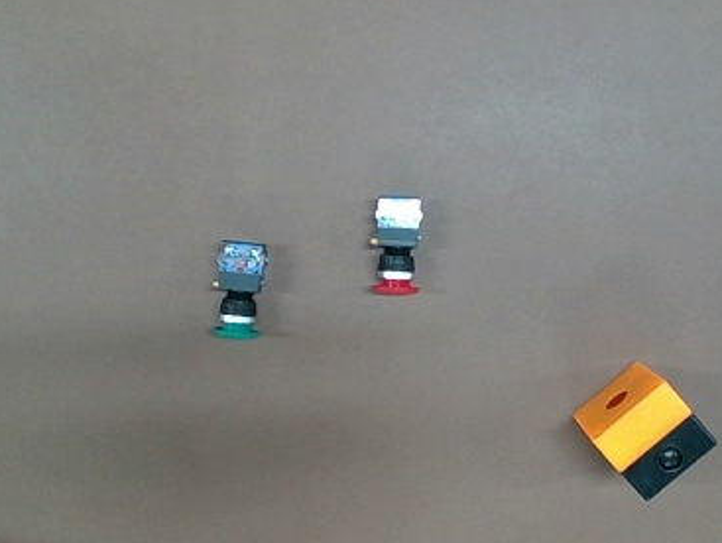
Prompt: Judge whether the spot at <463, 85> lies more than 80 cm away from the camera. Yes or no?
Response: No

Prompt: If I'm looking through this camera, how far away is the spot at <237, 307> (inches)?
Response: 24.4

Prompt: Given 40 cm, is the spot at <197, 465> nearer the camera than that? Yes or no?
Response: No

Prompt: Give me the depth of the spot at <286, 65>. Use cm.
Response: 62.3

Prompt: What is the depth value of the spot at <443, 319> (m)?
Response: 0.634

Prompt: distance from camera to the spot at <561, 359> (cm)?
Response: 63.0

